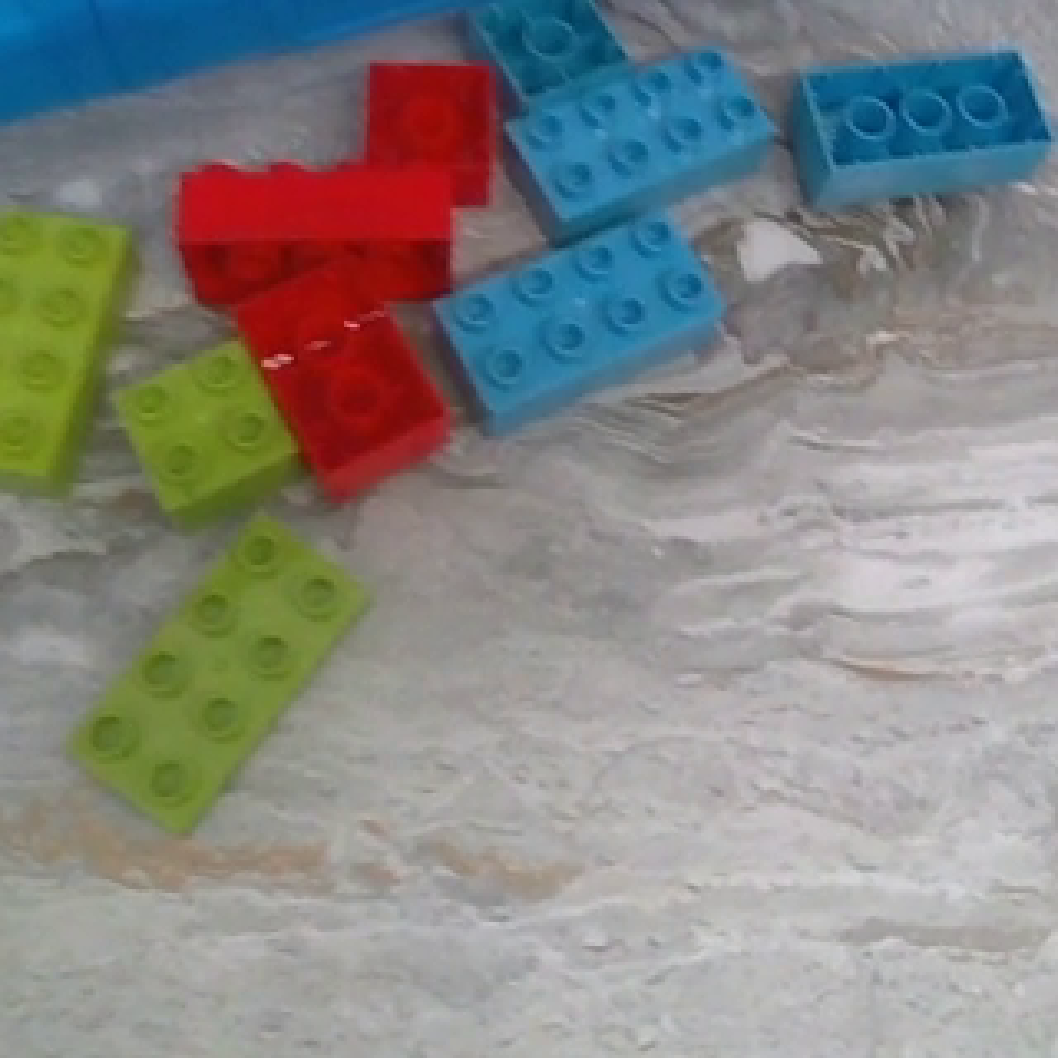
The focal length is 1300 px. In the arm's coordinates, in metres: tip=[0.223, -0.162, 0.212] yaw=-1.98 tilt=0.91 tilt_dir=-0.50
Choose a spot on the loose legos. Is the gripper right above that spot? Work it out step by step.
Loose legos: pixel (312, 226)
Spot straight below the gripper: (508, 940)
Offset right in the picture ~ -0.051 m
Offset up in the picture ~ 0.150 m
Picture right, in the arm's axes = (cos(yaw), sin(yaw)) = (cos(-1.98), sin(-1.98)) = (-0.398, -0.917)
Picture up, in the arm's axes = (-sin(yaw), cos(yaw)) = (0.917, -0.398)
Move = offset right * picture right + offset up * picture up = -0.051 * (-0.398, -0.917) + 0.150 * (0.917, -0.398) = (0.158, -0.013) m
Target = tip + move = (0.223, -0.162) + (0.158, -0.013) = (0.381, -0.175) m
Distance to move = sqrt(0.158**2 + (-0.013)**2) = 0.159 m
Lined up (within 0.02 m)? 0.159 >= 0.02, so no
